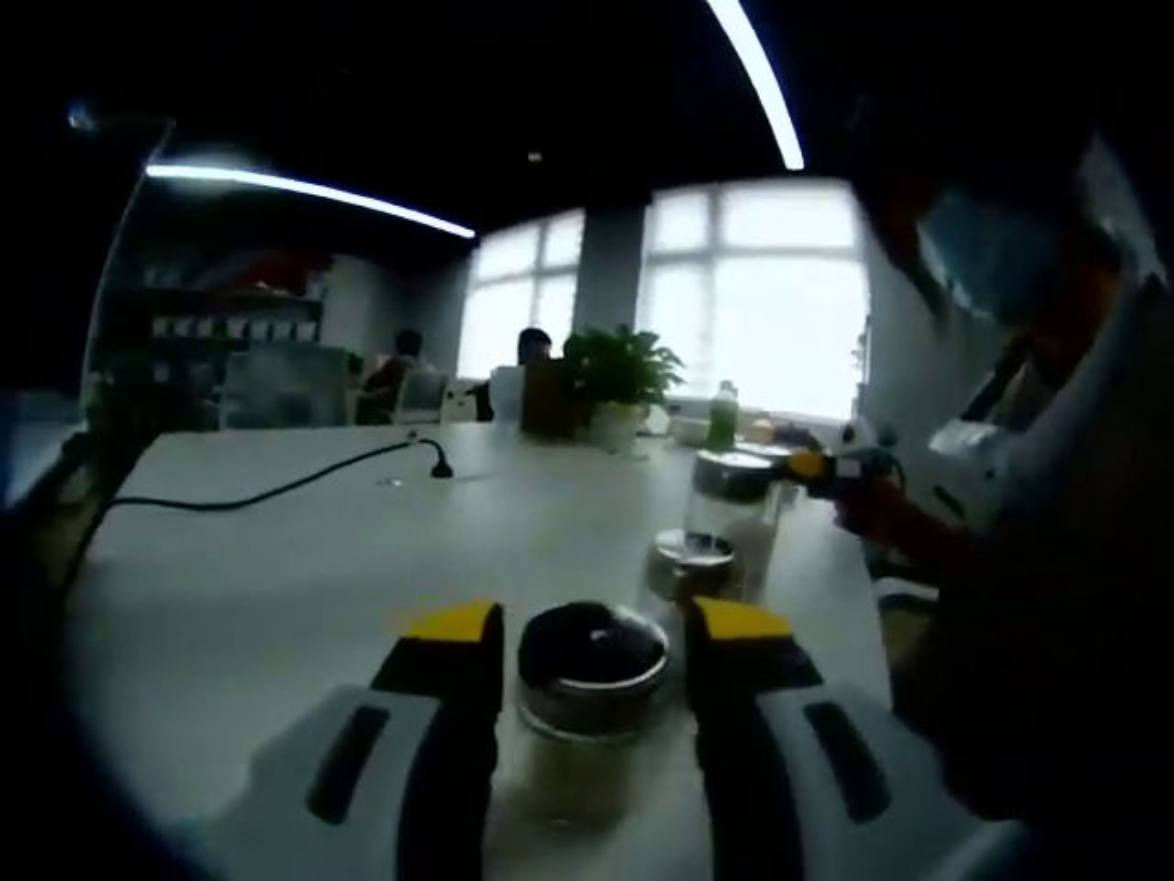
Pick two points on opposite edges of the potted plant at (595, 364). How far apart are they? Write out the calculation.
Real size ≈ 31.8 cm
Edges: (566, 341), (647, 404)
Size in the image = √((647 - 566)² + (404 - 341)²) = 103 px
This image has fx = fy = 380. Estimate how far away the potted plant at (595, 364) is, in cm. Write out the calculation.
Depth = focal length · real size / size in the image = 380 · 31.8 / 103 = 117.3 cm
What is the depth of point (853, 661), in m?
0.184
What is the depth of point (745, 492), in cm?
22.8
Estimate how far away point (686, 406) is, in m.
2.736
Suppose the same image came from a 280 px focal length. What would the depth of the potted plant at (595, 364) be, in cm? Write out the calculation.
Depth = focal length · real size / size in the image = 280 · 31.8 / 103 = 86.4 cm
